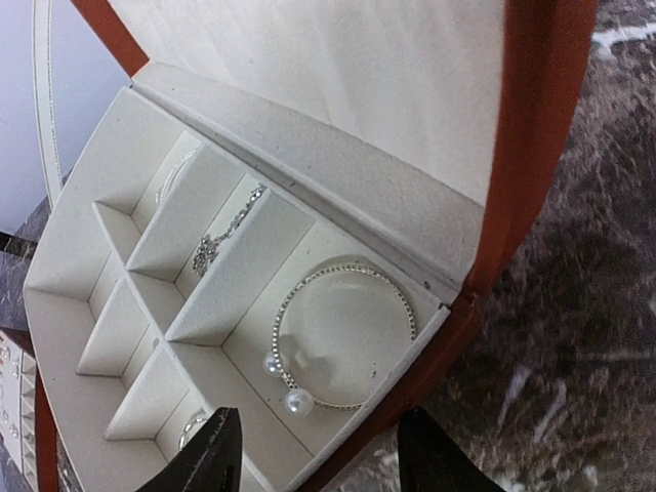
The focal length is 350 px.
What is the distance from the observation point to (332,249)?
140 millimetres

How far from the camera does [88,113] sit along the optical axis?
317 mm

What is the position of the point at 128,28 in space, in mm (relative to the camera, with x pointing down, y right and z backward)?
(-130, -113, -160)

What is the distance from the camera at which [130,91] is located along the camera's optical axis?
0.610 feet

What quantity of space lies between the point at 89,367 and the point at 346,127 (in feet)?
0.630

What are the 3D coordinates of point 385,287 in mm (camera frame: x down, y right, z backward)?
(15, 25, -126)

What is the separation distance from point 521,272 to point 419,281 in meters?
0.058

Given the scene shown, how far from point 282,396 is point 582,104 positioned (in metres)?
0.181

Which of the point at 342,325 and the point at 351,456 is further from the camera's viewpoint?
the point at 342,325

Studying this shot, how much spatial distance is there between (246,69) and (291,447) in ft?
0.480

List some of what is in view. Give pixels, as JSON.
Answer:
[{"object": "thin silvery bracelet", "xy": [343, 338]}]

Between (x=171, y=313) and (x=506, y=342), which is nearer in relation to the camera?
(x=506, y=342)

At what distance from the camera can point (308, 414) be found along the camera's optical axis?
0.415ft

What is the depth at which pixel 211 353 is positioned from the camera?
0.477 feet

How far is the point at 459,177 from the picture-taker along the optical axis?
3.47 inches

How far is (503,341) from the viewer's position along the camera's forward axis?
11.3cm

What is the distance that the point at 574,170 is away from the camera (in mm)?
113

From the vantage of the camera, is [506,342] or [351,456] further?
[506,342]
